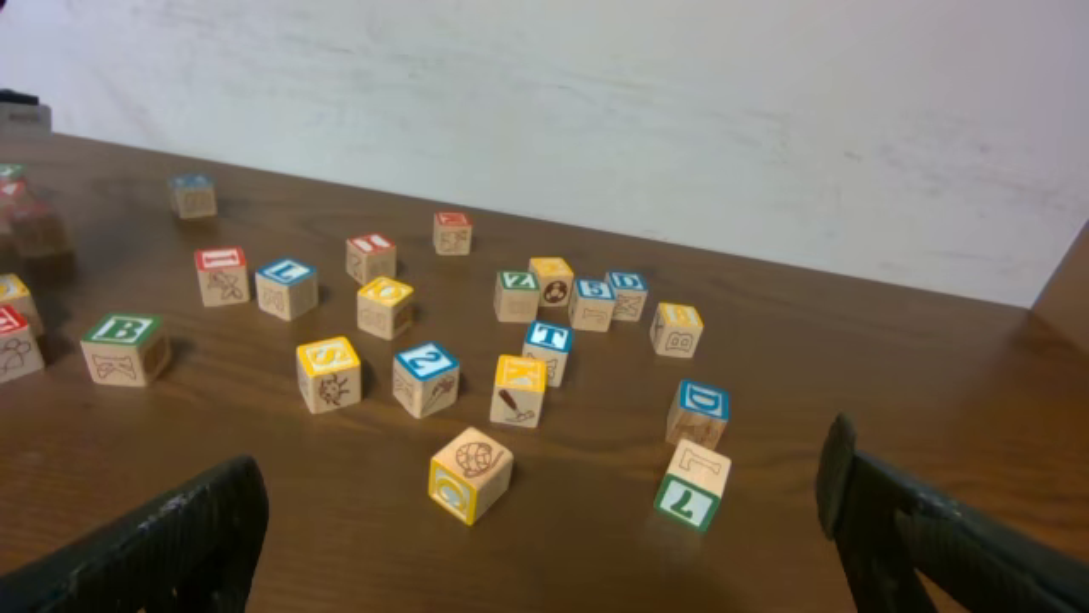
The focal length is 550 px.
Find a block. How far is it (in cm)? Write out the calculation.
Pixel: (473, 460)
Endpoints: (441, 506), (496, 441)
Size in the image = √((496 - 441)² + (506 - 441)²) = 85 px
Physical size ≈ 4.3 cm
Distance = focal length × physical size / size in the image = 550 × 4.3 / 85 = 27.8 cm
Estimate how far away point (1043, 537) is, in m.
0.341
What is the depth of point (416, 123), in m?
0.576
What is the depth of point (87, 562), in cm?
6.2
